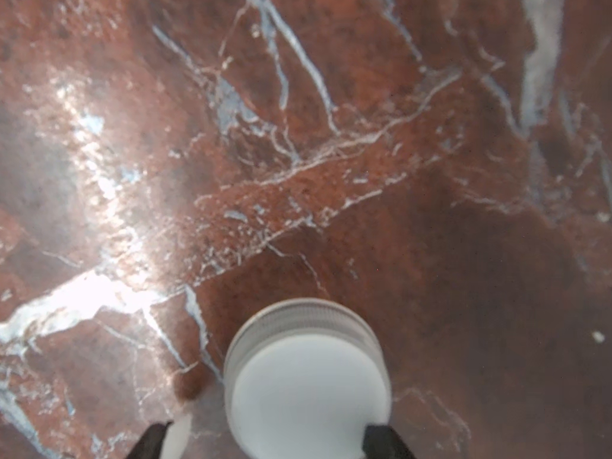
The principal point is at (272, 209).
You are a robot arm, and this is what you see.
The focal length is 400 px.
Query: so where's the marble relative to the camera? x, y, z please, in centimeters, axes x right, y down, z forward.
Result: (-3.5, -2.2, 8.5)
